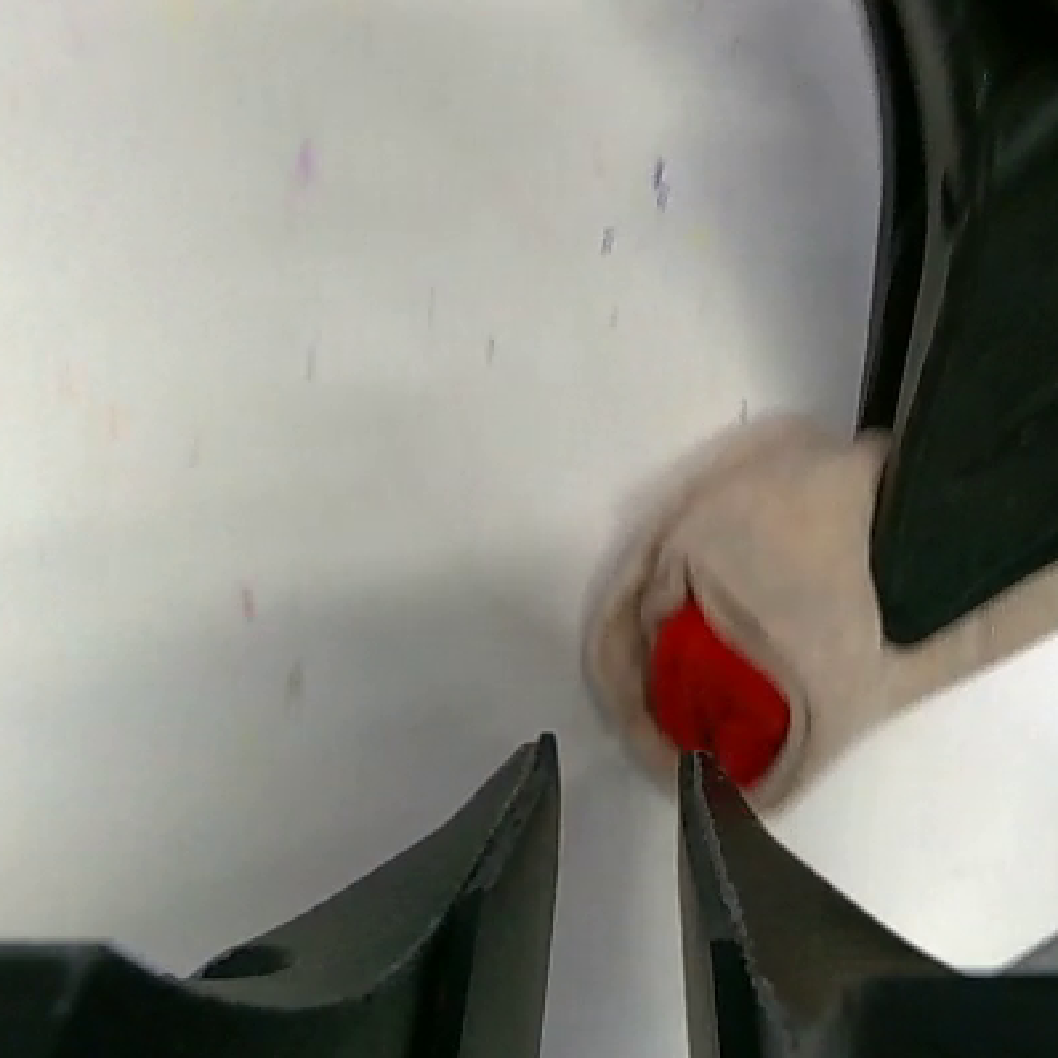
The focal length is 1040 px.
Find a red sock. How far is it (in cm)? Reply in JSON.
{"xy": [716, 687], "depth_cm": 16.1}
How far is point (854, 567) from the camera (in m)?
0.173
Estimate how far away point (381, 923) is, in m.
0.084
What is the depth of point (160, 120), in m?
0.141
